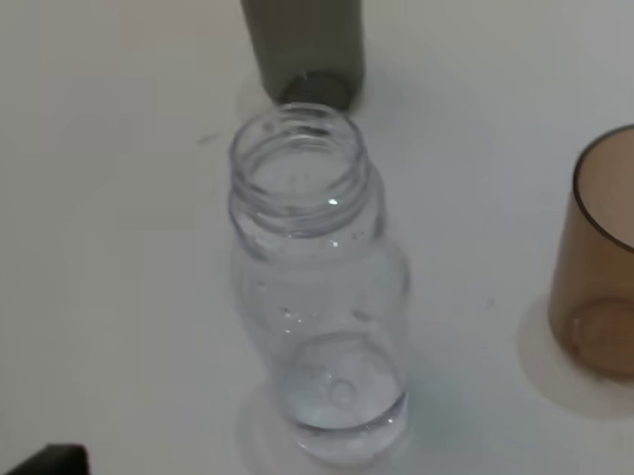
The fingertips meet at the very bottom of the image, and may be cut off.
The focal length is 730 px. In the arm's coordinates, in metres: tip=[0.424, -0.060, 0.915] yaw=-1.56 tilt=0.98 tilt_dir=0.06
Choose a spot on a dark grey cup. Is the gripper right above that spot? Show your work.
Dark grey cup: at (303, 49)
Spot straight below the gripper: below the picture
Gap right in the picture ≈ -0.030 m
Gap up in the picture ≈ 0.293 m
Picture right, in the arm's axes = (cos(yaw), sin(yaw)) = (cos(-1.56), sin(-1.56)) = (0.011, -1.000)
Picture up, in the arm's axes = (-sin(yaw), cos(yaw)) = (1.000, 0.011)
Move = gap right · picture right + gap up · picture up = -0.030 · (0.011, -1.000) + 0.293 · (1.000, 0.011) = (0.293, 0.033) m
Target = tip + move = (0.424, -0.060) + (0.293, 0.033) = (0.717, -0.027) m
Length of the move = √(0.293² + 0.033²) = 0.295 m
Lined up (within 0.02 m)? 0.295 ≥ 0.02, so no
